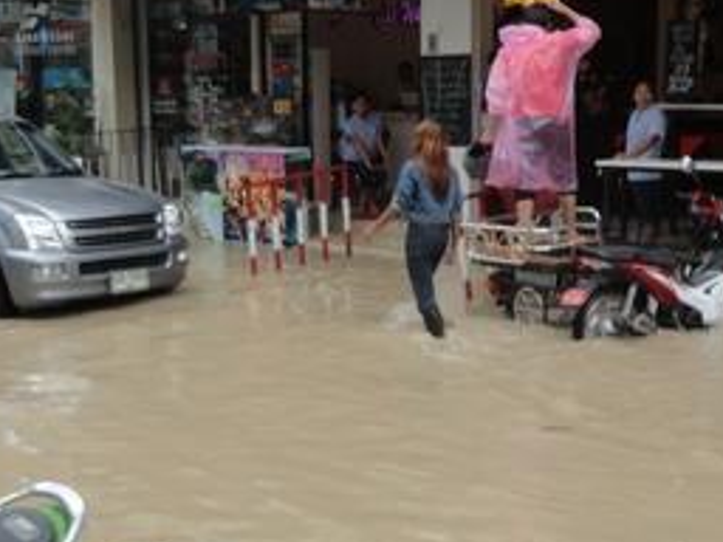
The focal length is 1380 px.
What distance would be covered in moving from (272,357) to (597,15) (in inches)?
312

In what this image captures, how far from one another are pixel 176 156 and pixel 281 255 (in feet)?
19.1

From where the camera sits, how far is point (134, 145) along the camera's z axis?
19.6 meters

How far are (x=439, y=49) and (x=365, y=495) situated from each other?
9.37 m

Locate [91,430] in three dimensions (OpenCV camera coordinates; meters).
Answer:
(-1.51, 0.89, 7.64)

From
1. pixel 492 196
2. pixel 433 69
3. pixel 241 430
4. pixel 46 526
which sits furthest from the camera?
pixel 433 69

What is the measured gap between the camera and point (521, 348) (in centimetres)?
964

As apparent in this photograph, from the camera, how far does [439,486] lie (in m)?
6.56

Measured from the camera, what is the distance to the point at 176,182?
62.8 ft

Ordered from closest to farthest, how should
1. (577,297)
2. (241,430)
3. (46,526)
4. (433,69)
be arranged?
1. (46,526)
2. (241,430)
3. (577,297)
4. (433,69)

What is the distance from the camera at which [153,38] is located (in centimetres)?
1949

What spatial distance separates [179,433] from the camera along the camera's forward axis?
24.8ft

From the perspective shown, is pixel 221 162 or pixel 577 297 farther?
pixel 221 162

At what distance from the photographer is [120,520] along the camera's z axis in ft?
20.1

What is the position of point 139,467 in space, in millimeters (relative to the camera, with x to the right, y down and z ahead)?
(-1125, 995, 6939)

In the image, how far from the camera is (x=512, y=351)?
31.3 feet

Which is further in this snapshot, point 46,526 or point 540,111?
point 540,111

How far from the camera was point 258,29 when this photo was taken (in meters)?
18.0

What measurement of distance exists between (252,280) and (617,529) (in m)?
7.16

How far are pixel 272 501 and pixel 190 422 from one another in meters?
1.53

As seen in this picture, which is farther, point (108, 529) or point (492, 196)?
point (492, 196)

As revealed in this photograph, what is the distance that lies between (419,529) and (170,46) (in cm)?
1428

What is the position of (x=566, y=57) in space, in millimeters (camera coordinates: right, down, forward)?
(1579, -1647, 10743)
